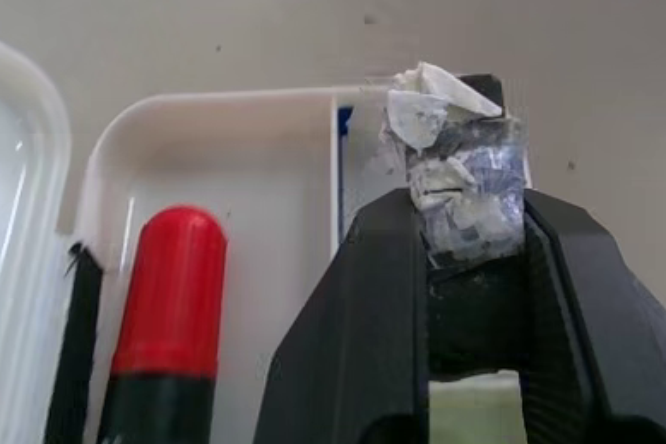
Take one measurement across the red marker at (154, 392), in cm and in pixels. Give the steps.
Actual size ≈ 1.8 cm
Edges: (107, 384), (212, 404)
Apparent size = √((212 − 107)² + (404 − 384)²) = 107 px
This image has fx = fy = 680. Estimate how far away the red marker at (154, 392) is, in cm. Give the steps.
Depth = focal length × actual size ÷ apparent size = 680 × 1.8 ÷ 107 = 11.4 cm
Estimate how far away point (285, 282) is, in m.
0.14
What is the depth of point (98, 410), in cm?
12.4
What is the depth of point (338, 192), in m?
0.14
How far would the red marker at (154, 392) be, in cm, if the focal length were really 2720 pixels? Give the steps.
Depth = focal length × actual size ÷ apparent size = 2720 × 1.8 ÷ 107 = 45.8 cm
